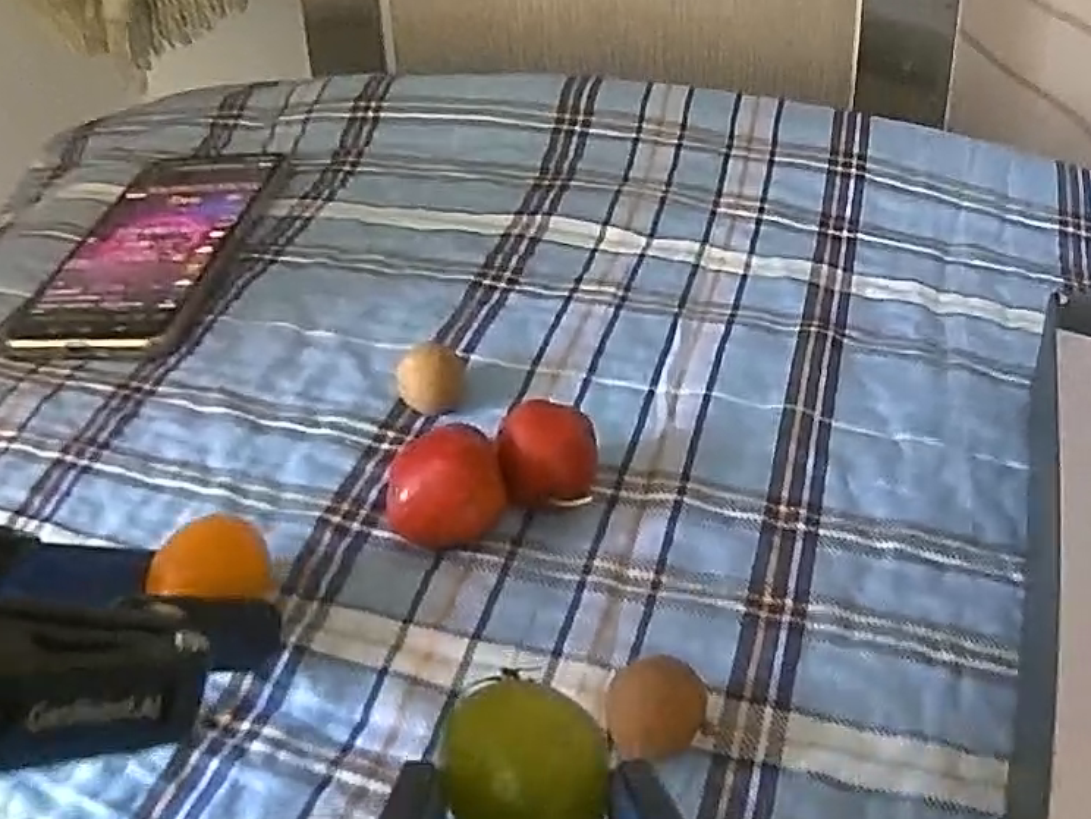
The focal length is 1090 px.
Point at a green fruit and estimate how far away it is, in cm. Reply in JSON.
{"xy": [521, 755], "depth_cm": 14.2}
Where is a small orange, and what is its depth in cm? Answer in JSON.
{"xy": [211, 555], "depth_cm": 27.1}
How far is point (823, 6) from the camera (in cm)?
51.9
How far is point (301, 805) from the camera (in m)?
0.244
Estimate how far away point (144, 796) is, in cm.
24.5
